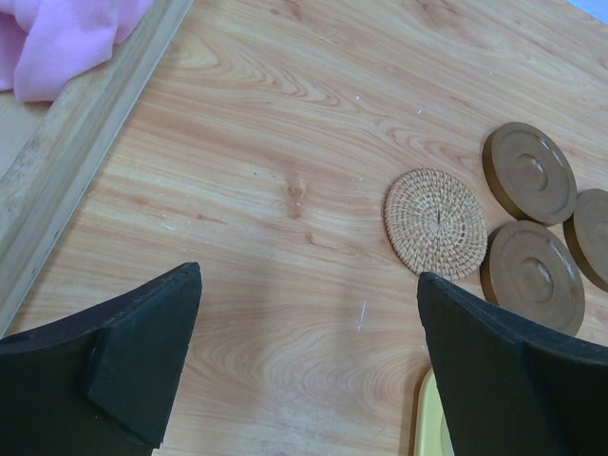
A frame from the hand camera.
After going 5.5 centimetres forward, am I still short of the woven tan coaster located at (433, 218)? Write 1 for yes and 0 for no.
1
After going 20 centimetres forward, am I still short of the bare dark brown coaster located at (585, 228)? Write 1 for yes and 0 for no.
0
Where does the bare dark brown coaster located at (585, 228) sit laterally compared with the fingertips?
Right: 0.271 metres.
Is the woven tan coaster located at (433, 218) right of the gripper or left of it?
Right.
